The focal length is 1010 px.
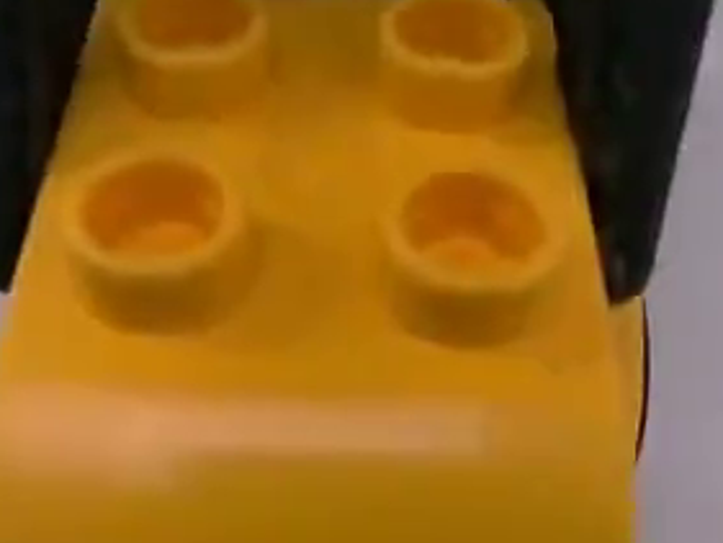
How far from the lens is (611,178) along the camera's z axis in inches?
2.43

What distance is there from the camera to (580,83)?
0.204 feet

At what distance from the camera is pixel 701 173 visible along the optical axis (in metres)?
0.154

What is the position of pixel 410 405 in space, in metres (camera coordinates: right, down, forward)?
(0.002, 0.007, 0.049)

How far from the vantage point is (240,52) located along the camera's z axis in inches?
2.46

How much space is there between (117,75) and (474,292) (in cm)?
2.8

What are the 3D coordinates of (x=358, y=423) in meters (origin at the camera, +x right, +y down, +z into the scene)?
(0.000, 0.007, 0.049)

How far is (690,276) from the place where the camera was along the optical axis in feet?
0.461

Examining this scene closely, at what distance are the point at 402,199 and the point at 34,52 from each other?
0.023 m

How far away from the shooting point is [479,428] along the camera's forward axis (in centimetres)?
4.9

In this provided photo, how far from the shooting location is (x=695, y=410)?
0.415 ft

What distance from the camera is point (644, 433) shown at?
12.3cm

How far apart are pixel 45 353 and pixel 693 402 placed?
97 mm

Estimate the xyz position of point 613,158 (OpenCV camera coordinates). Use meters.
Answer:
(0.015, -0.007, 0.061)

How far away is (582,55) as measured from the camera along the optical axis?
0.202 ft

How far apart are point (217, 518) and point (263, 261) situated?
14mm

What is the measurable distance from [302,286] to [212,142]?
0.013m

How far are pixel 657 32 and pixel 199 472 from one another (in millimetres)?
36
